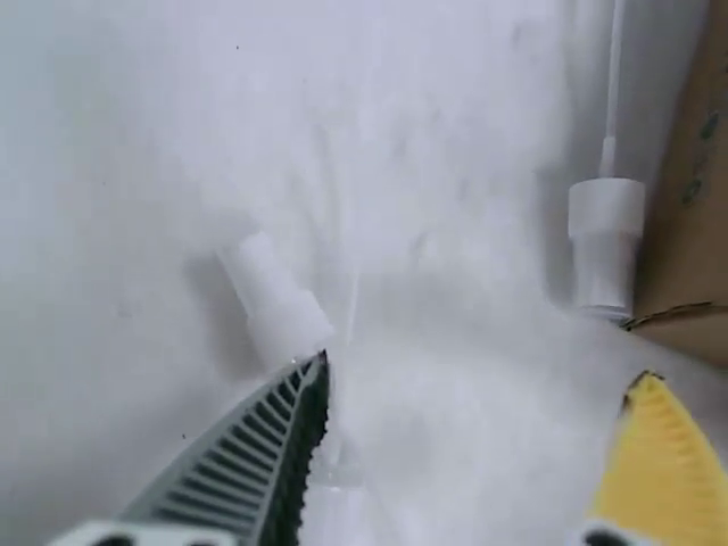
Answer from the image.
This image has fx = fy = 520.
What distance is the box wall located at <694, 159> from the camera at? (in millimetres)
160 millimeters
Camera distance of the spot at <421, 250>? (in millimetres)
163 millimeters
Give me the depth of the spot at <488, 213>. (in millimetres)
166 millimeters
